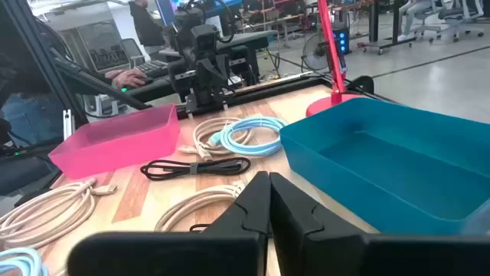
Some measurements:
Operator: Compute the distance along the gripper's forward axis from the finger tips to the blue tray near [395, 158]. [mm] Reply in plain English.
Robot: Looking down the gripper's axis, the fingertips are behind the blue tray near [395, 158] by 251 millimeters.
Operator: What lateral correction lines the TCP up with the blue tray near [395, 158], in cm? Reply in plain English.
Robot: The left-right offset of the blue tray near [395, 158] with respect to the end effector is 21.9 centimeters to the right.
